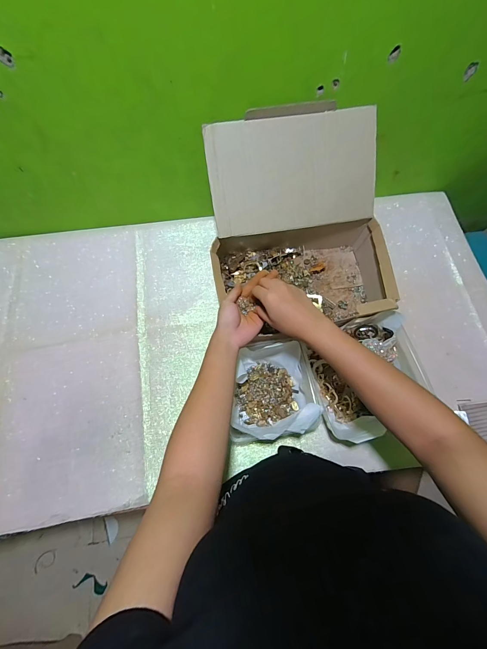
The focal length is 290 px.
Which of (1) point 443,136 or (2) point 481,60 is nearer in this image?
(2) point 481,60

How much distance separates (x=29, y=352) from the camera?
1.964 ft

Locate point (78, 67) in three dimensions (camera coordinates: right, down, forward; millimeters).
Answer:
(-242, -376, 425)

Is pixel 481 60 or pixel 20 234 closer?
pixel 481 60

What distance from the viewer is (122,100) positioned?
469 mm

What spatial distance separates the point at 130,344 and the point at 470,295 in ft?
2.419

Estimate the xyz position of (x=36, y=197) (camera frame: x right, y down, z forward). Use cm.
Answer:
(-44.3, -27.2, 62.1)

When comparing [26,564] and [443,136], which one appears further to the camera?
[26,564]

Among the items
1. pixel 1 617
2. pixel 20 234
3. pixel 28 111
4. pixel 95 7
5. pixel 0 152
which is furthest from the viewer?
pixel 1 617

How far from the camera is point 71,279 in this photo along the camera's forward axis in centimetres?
65.0

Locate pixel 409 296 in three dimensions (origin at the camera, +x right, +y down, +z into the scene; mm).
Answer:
(371, -62, 650)

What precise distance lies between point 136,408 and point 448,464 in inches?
19.31

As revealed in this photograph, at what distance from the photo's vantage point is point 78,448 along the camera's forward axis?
0.534 meters

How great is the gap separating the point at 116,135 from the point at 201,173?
0.161 metres

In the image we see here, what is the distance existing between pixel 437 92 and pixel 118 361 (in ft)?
2.616

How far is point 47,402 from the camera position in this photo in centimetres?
56.1

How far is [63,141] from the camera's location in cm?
51.5

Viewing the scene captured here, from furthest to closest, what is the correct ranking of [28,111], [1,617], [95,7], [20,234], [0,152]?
[1,617] > [20,234] > [0,152] > [28,111] > [95,7]

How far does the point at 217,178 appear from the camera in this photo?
53.6 centimetres

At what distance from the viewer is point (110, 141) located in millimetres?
521

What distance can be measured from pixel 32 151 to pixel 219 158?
0.338 m

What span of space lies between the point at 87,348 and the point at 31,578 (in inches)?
43.71

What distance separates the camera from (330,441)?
0.538 m
